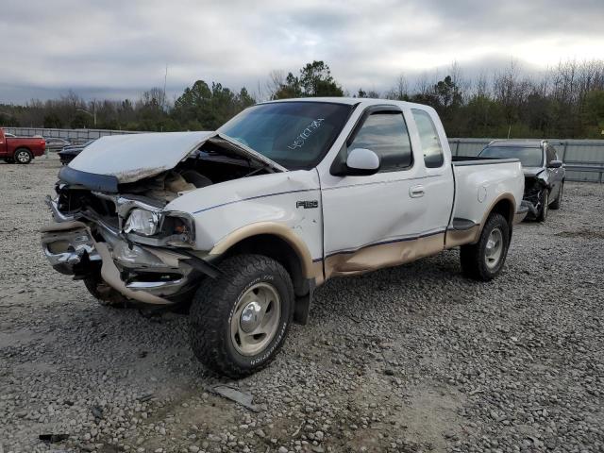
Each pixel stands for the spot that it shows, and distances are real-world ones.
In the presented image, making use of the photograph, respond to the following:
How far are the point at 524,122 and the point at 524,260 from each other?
38.7 m

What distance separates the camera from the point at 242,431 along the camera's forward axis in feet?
9.32

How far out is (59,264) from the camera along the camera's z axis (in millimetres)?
3480

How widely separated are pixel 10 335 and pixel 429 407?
335 cm

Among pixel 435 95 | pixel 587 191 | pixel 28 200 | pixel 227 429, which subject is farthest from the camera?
pixel 435 95

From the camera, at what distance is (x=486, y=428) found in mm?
2979

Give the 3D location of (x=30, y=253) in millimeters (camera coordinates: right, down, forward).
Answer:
(-3674, 364, 6551)

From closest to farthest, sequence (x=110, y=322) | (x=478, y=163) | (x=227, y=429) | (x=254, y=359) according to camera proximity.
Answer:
(x=227, y=429) → (x=254, y=359) → (x=110, y=322) → (x=478, y=163)

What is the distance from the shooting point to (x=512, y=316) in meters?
4.86

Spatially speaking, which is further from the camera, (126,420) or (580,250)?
(580,250)

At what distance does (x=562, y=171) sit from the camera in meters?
12.6

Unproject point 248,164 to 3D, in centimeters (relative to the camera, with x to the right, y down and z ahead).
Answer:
(-41, -48, 373)

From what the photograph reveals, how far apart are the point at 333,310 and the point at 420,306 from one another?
959 mm

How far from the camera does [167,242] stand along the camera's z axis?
9.69 ft

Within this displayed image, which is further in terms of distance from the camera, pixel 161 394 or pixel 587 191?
pixel 587 191

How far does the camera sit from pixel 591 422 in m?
3.07

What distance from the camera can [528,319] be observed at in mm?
4789

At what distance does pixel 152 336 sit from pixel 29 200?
31.0 ft

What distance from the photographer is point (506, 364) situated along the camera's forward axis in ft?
12.5

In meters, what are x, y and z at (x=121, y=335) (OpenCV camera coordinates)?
(-1.52, 0.92, 4.07)

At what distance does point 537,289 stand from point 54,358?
514 centimetres

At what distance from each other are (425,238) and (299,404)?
7.61ft
